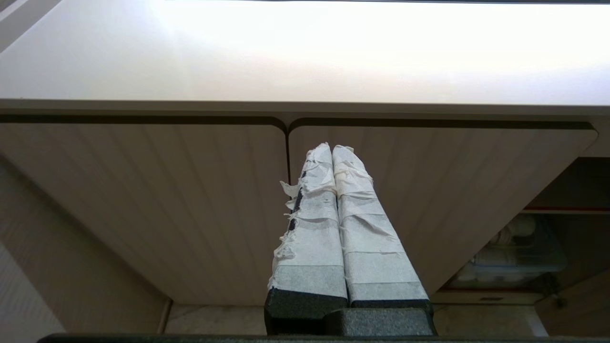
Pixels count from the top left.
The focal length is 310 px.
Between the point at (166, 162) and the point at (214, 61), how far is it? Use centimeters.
15.5 cm

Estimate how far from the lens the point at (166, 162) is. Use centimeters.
43.1 cm

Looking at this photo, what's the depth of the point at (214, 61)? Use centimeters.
39.6 cm

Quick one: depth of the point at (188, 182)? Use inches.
18.4 in

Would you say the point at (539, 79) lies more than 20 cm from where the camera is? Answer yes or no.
yes

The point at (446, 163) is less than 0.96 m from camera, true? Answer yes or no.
yes

